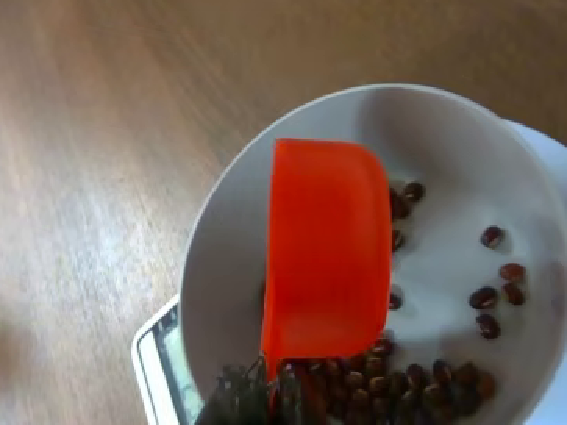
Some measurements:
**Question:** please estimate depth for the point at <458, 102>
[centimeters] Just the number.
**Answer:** 14.6

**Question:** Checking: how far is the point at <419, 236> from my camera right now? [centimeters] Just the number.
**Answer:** 18.4

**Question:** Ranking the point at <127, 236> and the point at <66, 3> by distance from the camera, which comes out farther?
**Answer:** point at <66, 3>

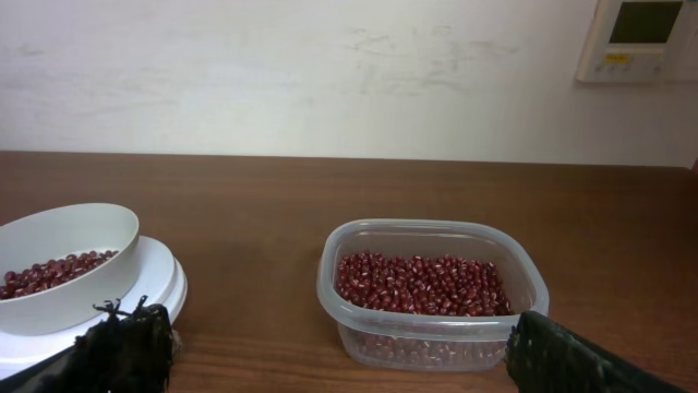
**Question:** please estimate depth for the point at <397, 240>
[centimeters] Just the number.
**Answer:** 31.8

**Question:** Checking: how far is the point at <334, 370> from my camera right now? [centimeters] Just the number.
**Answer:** 26.9

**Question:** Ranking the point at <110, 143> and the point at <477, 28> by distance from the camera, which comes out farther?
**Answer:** point at <110, 143>

